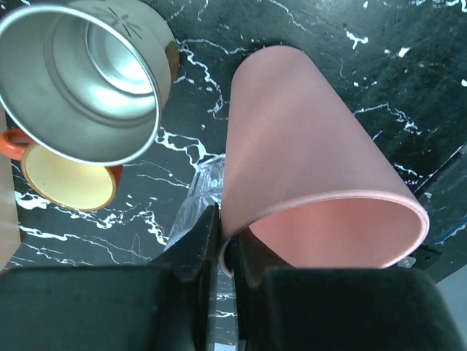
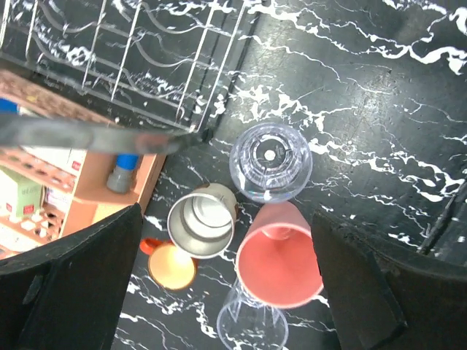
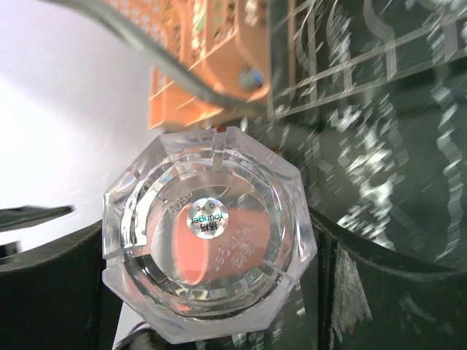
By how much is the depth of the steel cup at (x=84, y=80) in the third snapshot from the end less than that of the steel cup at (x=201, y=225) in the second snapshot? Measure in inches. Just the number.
8.2
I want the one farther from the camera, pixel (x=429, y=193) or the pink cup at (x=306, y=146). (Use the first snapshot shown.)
pixel (x=429, y=193)
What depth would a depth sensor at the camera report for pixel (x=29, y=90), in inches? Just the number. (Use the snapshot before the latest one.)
14.4
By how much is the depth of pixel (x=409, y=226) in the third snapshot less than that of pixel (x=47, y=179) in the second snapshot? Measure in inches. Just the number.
4.1
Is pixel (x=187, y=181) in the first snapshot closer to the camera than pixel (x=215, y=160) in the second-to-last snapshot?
yes
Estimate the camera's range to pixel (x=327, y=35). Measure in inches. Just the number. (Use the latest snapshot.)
12.9
